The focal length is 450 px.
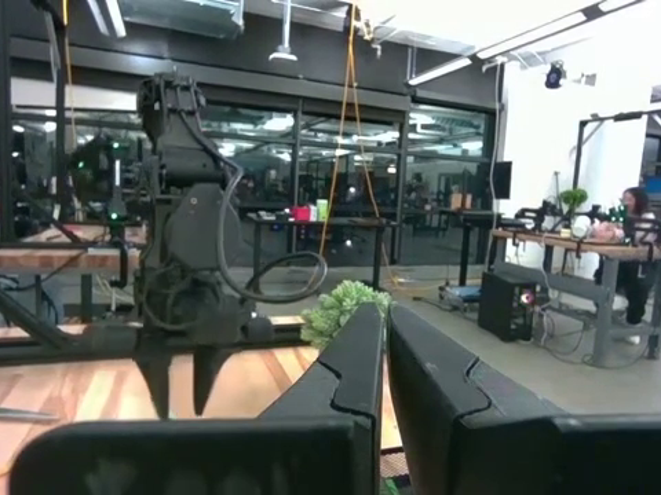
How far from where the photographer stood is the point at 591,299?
304.2cm

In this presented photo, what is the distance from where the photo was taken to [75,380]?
24.24 inches

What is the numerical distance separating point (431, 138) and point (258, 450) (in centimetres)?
568.3

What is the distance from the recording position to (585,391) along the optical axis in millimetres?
2577

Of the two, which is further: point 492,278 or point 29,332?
point 492,278

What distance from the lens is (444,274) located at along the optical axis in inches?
209.27

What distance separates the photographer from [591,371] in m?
2.858

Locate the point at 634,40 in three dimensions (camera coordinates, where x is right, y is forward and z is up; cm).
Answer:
(326.6, 459.3, 222.8)

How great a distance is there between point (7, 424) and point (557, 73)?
228.55 inches

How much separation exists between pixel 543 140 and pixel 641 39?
1391 millimetres

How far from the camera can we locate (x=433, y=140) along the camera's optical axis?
5417 millimetres

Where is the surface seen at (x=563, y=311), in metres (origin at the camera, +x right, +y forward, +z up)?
(1.773, 3.305, -0.485)

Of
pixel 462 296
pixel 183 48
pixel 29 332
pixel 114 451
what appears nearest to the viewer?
pixel 114 451

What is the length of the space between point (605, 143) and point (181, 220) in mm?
5278

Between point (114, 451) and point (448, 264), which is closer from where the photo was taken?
point (114, 451)

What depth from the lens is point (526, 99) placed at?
5119mm

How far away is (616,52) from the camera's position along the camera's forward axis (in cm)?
481.9
